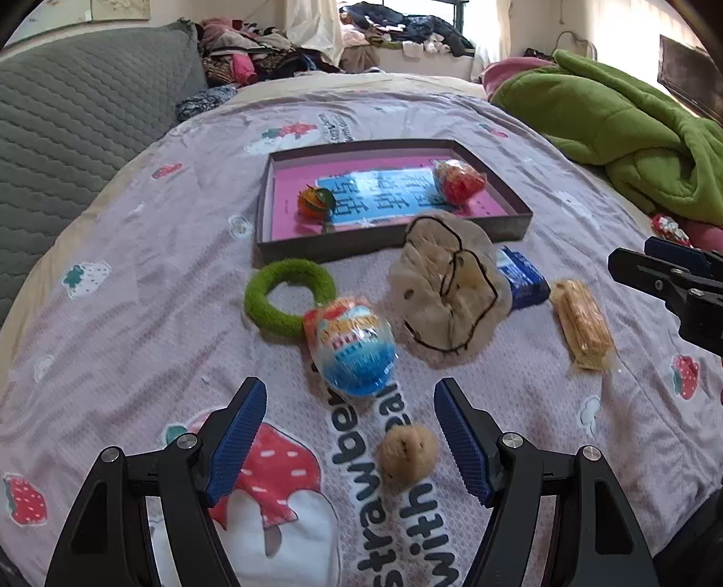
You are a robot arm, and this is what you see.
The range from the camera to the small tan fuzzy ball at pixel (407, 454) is 13.4 cm.
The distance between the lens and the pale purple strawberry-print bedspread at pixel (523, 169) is 42.5 cm.
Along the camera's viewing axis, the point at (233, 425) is 8.0 cm out.
